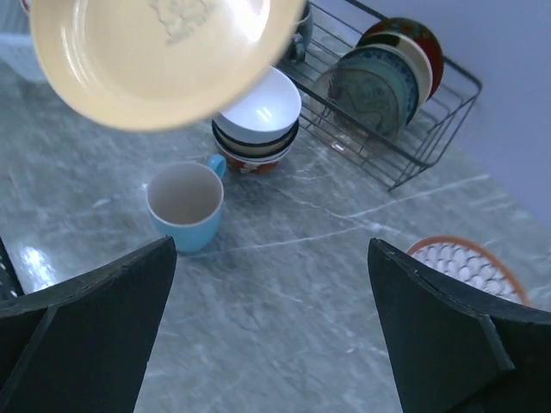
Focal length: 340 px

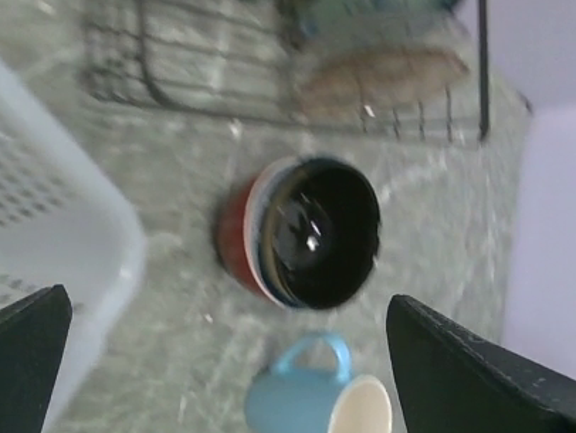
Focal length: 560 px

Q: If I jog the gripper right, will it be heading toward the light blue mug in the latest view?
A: yes
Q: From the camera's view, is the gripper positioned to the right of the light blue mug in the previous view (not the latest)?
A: yes
